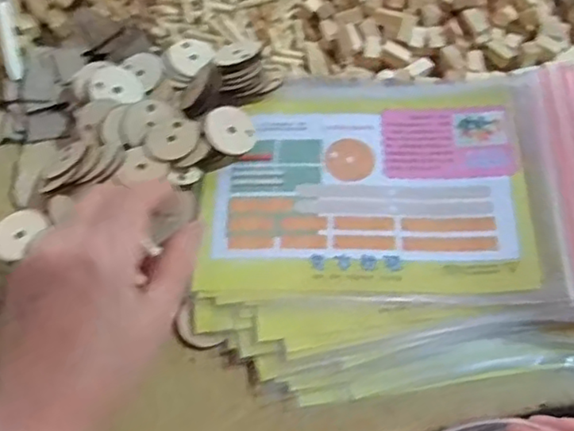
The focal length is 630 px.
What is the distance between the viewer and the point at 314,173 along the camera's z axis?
417mm

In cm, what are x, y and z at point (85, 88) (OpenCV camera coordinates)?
(-13.3, -8.4, 42.4)

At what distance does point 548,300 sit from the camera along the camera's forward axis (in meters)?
0.361

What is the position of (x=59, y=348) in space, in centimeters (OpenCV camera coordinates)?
(-10.1, 5.9, 28.1)

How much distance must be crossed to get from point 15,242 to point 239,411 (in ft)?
0.564

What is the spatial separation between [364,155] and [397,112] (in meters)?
0.042

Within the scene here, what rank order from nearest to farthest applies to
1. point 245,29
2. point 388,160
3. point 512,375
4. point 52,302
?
point 52,302, point 512,375, point 388,160, point 245,29

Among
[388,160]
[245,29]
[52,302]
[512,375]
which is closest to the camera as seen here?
[52,302]

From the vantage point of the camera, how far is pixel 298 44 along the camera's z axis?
478 millimetres

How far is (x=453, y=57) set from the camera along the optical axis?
463 mm

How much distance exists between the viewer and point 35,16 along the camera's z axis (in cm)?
48.7

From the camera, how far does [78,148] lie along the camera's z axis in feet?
1.364

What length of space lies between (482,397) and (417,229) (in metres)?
0.107

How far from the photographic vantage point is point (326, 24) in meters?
0.478

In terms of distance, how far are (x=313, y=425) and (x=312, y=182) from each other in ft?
0.496

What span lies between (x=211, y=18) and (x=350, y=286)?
0.777 ft

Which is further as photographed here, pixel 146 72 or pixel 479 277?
pixel 146 72

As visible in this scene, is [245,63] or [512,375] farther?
[245,63]

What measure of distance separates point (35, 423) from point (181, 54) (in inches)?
10.93

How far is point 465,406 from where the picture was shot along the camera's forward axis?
1.203 ft

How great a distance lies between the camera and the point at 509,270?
0.375m

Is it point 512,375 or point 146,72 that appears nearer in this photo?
point 512,375

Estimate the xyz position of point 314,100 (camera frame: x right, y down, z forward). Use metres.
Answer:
(0.019, -0.080, 0.441)
